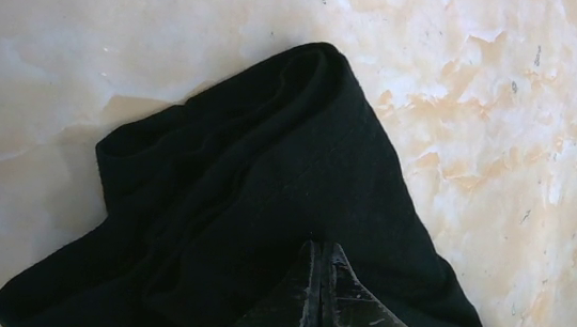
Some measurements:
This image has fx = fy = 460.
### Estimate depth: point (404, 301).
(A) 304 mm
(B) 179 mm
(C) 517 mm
(B) 179 mm

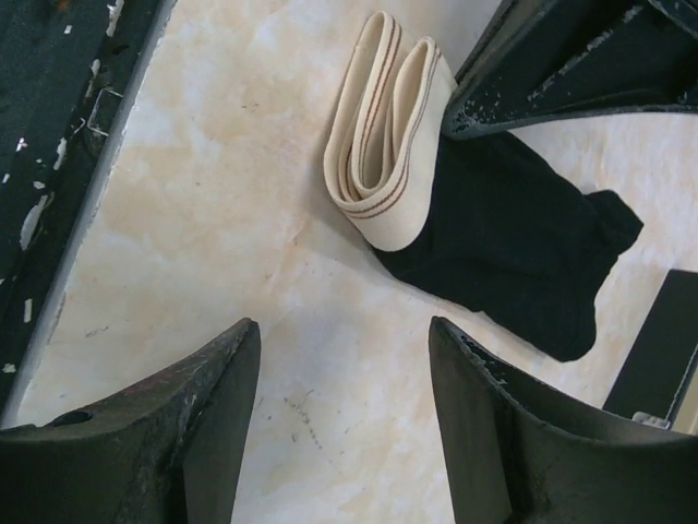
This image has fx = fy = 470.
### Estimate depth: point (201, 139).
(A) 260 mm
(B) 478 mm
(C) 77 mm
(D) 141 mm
(D) 141 mm

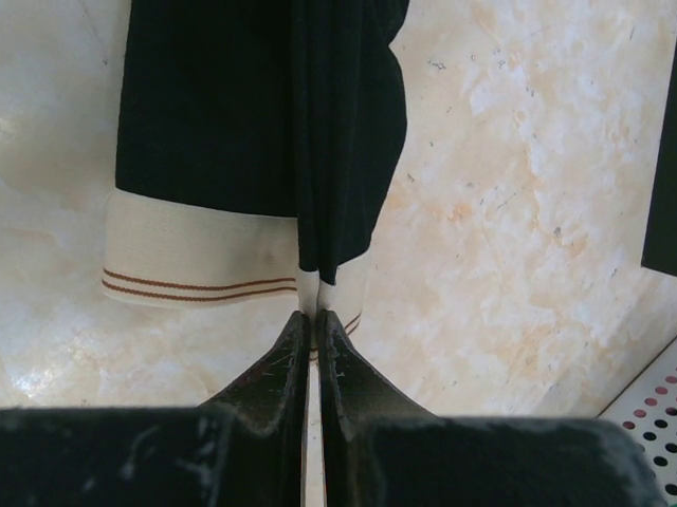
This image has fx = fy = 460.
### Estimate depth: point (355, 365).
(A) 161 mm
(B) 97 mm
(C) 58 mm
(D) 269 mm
(B) 97 mm

